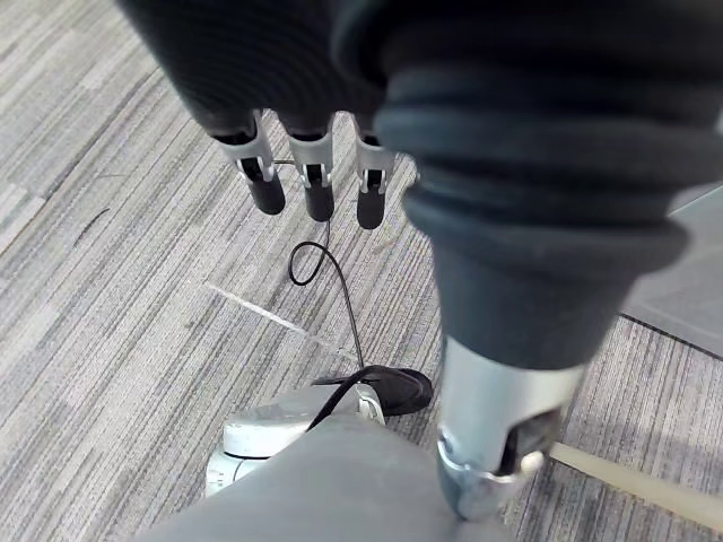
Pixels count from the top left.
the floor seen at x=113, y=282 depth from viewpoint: 22 inches
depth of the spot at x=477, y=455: 3 inches
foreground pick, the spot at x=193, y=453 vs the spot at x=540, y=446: the spot at x=540, y=446
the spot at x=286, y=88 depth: 3 inches
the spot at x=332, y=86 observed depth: 3 inches
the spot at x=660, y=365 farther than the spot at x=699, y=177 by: 20 inches
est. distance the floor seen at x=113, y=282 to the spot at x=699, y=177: 27 inches
